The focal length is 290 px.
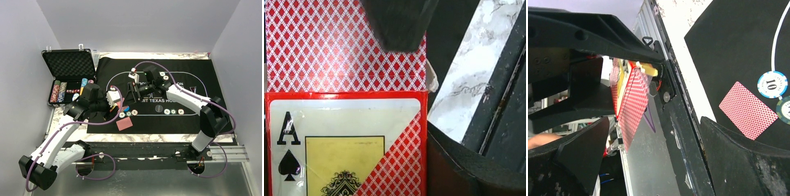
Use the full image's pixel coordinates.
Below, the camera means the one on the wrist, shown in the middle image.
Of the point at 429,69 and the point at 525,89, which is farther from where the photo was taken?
the point at 525,89

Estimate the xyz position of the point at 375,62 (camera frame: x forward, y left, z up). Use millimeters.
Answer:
(111, 8, 14)

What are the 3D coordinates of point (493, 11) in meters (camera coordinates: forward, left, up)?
(0.342, -0.113, 0.100)

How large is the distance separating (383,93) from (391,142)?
1.9cm

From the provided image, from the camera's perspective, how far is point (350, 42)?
0.110 meters

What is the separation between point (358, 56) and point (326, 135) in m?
0.033

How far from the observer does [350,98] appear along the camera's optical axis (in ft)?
0.360

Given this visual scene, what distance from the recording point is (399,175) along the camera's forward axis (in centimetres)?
11.3

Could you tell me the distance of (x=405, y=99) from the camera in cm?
11.1

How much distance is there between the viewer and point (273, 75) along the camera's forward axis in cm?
10.8

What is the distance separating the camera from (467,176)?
0.253ft

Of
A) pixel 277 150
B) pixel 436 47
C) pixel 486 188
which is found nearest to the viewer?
pixel 486 188

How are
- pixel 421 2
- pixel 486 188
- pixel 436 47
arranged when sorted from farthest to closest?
pixel 436 47 → pixel 421 2 → pixel 486 188

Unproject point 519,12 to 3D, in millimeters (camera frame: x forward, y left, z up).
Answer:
(346, -144, 100)

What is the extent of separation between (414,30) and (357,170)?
2.28 inches

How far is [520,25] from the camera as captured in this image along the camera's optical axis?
346 mm

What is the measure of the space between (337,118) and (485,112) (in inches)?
10.43

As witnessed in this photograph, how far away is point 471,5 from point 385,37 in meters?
0.285

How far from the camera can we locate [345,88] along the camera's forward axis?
4.31 inches

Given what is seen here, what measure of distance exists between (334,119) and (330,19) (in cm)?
3.9

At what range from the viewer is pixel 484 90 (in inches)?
13.41

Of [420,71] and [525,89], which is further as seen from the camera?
[525,89]

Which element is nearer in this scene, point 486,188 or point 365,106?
point 486,188
